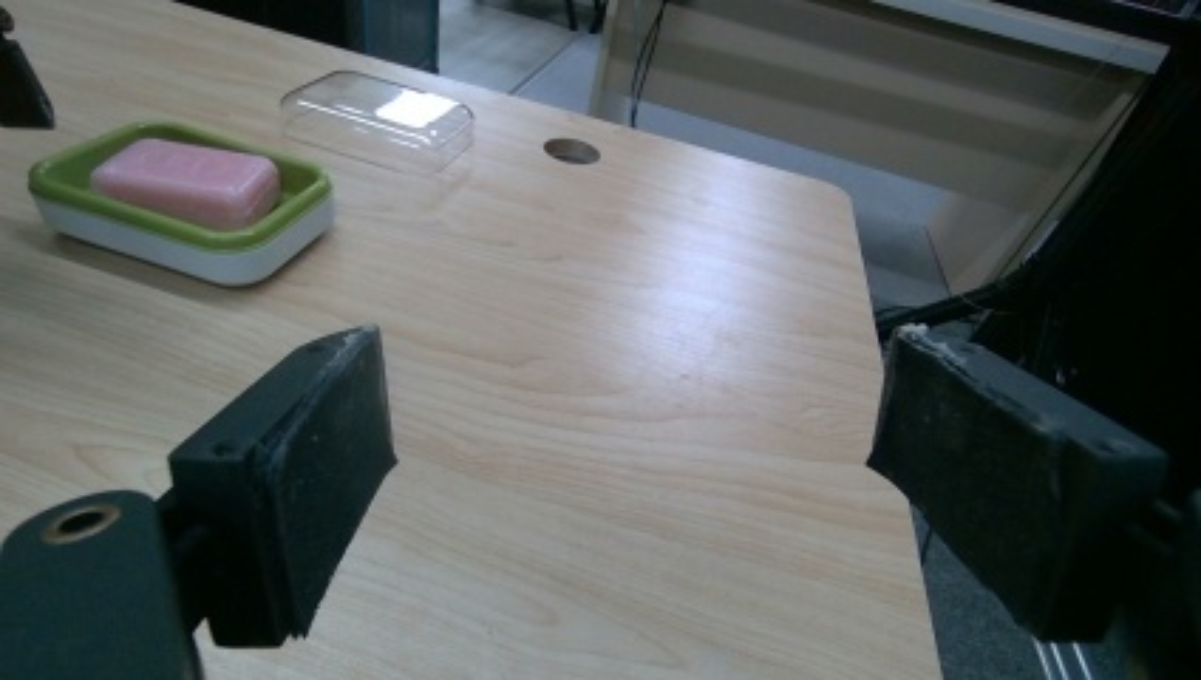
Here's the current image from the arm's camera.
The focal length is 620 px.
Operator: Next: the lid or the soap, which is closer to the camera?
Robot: the soap
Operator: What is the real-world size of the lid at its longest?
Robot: 0.133 m
